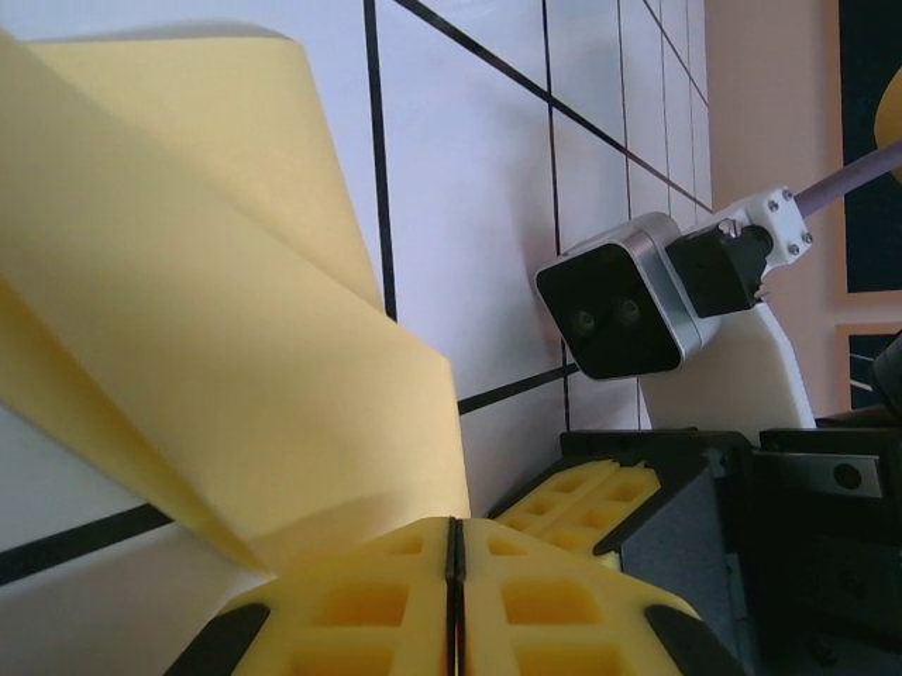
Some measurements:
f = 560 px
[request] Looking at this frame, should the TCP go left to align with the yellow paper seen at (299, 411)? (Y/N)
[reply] Y.
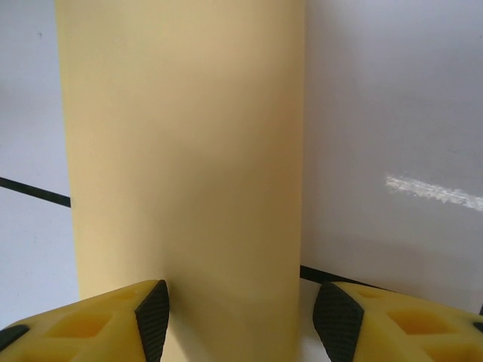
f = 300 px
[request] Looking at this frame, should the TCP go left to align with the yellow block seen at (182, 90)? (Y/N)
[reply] Y.
